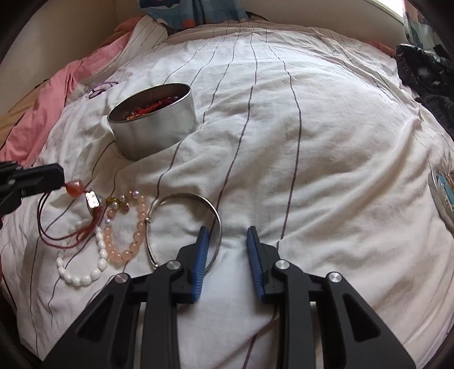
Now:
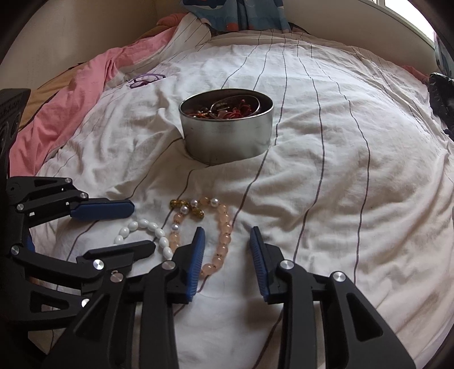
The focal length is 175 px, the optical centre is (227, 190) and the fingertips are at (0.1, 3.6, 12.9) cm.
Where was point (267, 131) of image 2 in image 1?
[185, 119]
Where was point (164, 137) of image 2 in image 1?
[98, 143]
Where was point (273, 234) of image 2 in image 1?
[182, 220]
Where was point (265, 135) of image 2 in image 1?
[185, 124]
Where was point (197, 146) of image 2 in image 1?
[124, 145]
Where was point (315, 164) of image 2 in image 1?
[232, 145]
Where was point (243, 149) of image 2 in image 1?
[163, 141]
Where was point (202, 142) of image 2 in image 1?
[126, 141]
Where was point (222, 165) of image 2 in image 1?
[142, 159]
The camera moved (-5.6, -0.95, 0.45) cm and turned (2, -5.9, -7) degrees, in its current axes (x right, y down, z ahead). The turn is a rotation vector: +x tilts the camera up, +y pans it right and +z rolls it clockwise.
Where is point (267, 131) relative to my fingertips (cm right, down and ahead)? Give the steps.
In image 1: (185, 119)
Lens distortion: too large to triangulate
Estimated depth ≈ 15.7 cm
Right of the camera ≈ 3.8 cm
Down from the camera ≈ -5.7 cm
Offset = (right, down, depth) - fingertips = (3.8, -5.7, 15.7) - (0.1, 3.6, 12.9) = (3.7, -9.3, 2.8) cm
If I closed now, would that point be between the fingertips? no
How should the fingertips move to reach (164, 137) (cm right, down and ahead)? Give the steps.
In image 1: (98, 143)
Lens distortion: too large to triangulate
Estimated depth ≈ 16.8 cm
Right of the camera ≈ -6.6 cm
Down from the camera ≈ -5.6 cm
Offset = (right, down, depth) - fingertips = (-6.6, -5.6, 16.8) - (0.1, 3.6, 12.9) = (-6.7, -9.2, 3.9) cm
If I closed now, would that point be between the fingertips? no
